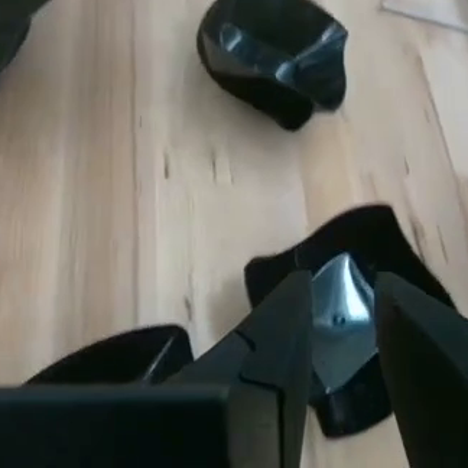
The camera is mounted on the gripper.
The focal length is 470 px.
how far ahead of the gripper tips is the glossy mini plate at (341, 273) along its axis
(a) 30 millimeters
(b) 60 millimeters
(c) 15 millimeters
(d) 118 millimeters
d
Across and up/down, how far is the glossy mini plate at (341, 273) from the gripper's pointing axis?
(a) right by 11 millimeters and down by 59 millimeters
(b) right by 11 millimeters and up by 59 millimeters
a
